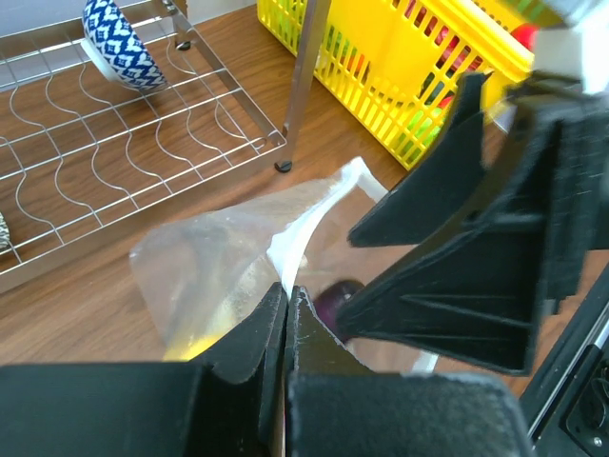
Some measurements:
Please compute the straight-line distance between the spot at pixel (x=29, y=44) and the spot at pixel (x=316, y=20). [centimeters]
About 37.4 cm.
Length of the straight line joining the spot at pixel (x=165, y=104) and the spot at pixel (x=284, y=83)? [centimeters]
About 18.2 cm.
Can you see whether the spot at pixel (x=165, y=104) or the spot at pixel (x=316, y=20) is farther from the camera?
The spot at pixel (x=165, y=104).
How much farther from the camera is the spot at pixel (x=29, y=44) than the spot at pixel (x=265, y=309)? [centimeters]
About 33.5 cm.
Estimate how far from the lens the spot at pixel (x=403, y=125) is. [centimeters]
About 48.5 cm.
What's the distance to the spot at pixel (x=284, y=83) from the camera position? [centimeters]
About 57.3 cm.
